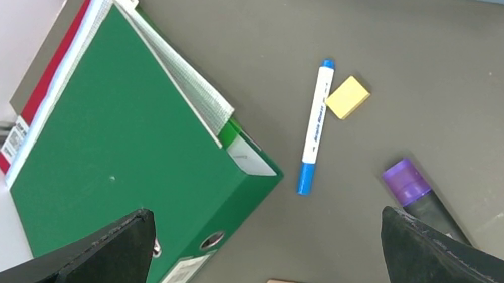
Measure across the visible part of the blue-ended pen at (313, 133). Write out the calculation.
Actual size: about 12.4 cm
Opposite edges: (302, 194), (328, 59)
Size in pixels = sqrt((328 - 302)^2 + (194 - 59)^2) = 137 px
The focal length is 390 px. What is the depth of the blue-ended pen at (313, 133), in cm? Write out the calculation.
Depth = focal length * actual size / size in pixels = 390 * 12.4 / 137 = 35.3 cm
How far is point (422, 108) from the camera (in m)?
0.321
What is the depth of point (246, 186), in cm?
33.7
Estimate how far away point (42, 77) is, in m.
0.519
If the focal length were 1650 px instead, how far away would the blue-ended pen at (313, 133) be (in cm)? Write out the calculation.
Depth = focal length * actual size / size in pixels = 1650 * 12.4 / 137 = 149.3 cm
